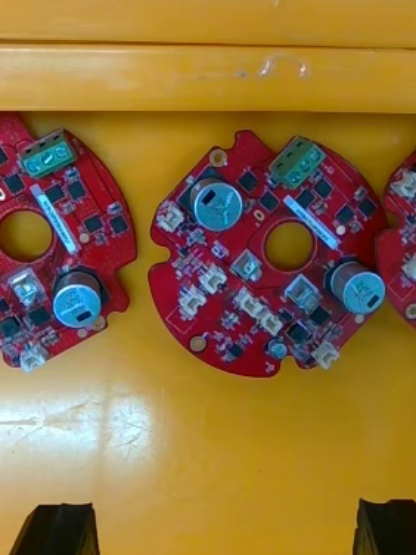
Given the spot at (223, 241) and the spot at (310, 67), return the one farther from the camera. Return JSON. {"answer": "spot at (223, 241)"}
Which lies at the greater depth: the spot at (86, 36) or the spot at (254, 126)? Return JSON. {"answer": "spot at (254, 126)"}
How much distance separates the camera from the spot at (306, 267), in cm? Return JSON. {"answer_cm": 21.9}
Compute the depth of the spot at (61, 365) in camera coordinates. I need it in cm. Return JSON. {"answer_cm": 23.8}
Not the pixel distance, the real one: how far is the spot at (61, 365) from the spot at (306, 267), in cm? Return JSON. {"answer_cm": 10.6}
depth of the spot at (171, 446)
I need it in cm. Return JSON. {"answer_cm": 25.8}
